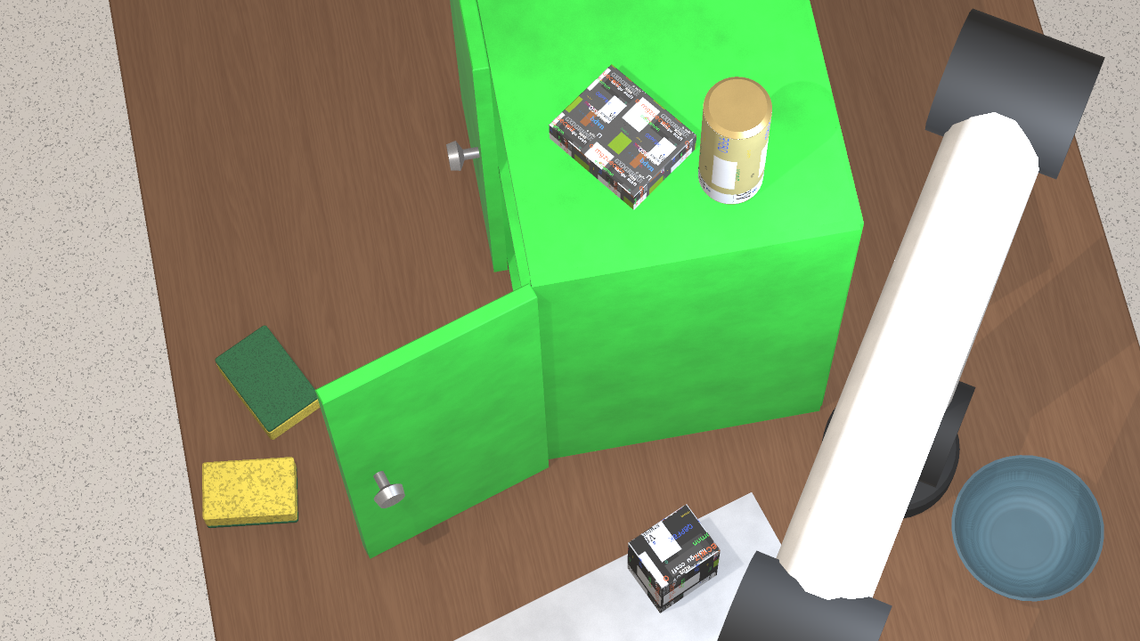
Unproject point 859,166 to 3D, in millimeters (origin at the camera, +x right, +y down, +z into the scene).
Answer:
(290, -154, 2657)

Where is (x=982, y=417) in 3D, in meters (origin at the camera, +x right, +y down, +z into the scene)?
(0.398, 0.093, 2.561)

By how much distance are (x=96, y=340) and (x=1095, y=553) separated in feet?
4.63

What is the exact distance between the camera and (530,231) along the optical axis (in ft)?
7.05

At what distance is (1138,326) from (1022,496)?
2.877ft

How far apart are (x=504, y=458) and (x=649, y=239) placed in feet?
1.26

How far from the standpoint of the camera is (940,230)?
77.78 inches

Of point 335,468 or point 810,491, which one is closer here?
point 810,491

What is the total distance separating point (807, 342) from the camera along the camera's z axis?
2375 mm

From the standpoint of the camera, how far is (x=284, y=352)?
256.2 cm

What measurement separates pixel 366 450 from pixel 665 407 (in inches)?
13.68

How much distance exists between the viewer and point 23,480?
328.6 centimetres

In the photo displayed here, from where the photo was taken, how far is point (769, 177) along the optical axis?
2163mm

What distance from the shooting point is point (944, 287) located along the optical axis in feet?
6.44

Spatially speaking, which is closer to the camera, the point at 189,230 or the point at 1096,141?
the point at 189,230

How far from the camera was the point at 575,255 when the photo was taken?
214.1 cm
